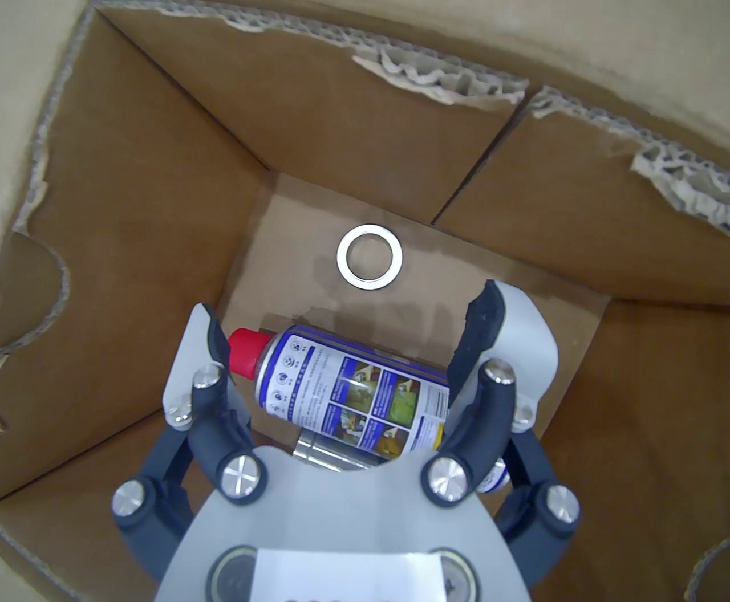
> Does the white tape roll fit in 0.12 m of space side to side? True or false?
True
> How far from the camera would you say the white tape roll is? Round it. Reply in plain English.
Estimated at 0.22 m.
